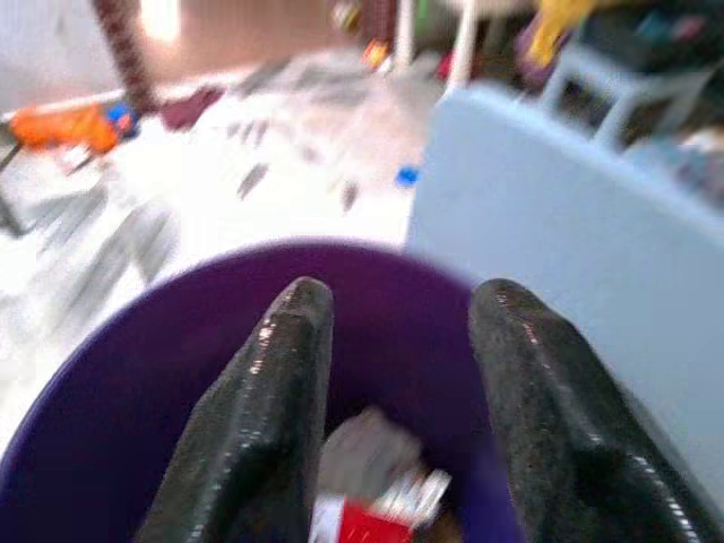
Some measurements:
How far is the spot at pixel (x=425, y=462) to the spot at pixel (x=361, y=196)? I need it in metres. 0.918 m
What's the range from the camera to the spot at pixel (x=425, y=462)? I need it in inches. 15.5 in
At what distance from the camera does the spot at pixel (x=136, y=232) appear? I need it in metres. 1.136 m
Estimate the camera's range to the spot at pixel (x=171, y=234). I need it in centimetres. 113.4 cm
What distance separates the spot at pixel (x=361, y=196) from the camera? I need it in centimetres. 123.9 cm
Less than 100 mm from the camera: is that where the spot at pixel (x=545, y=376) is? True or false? True
